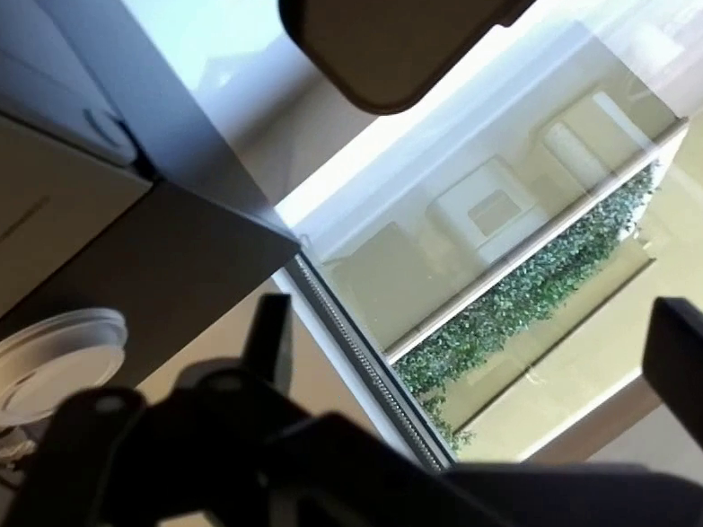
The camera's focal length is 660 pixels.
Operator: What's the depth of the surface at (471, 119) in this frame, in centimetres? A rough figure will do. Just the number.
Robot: 109
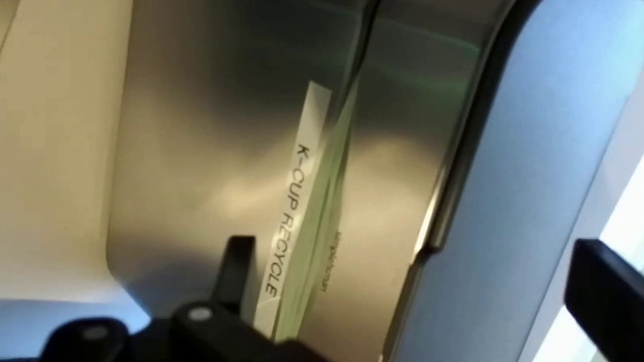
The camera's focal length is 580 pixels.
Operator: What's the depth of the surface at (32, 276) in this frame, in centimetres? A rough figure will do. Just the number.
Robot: 33
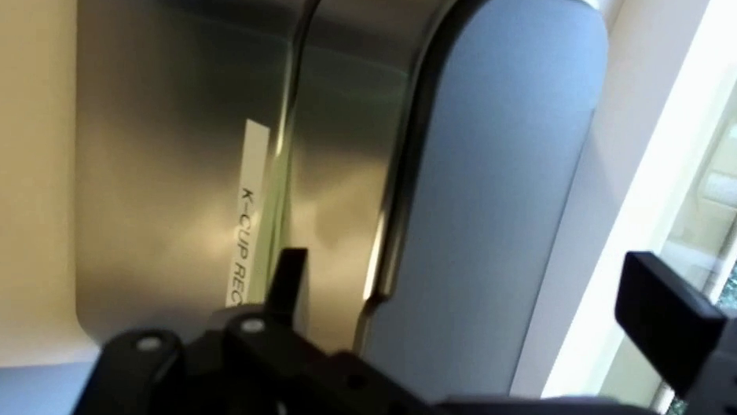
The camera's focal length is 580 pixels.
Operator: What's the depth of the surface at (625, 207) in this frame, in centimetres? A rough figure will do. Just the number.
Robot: 75
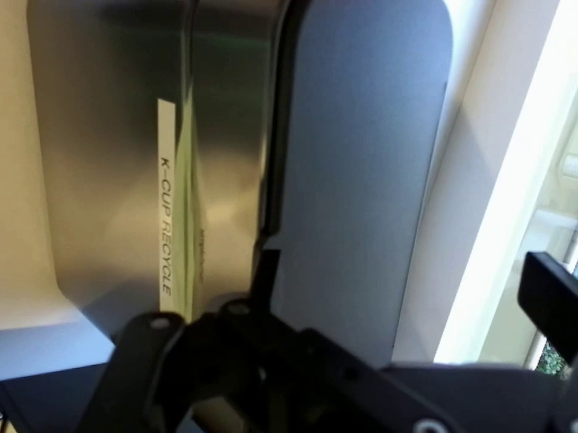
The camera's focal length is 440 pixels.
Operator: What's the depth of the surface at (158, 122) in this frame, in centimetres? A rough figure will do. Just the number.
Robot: 19
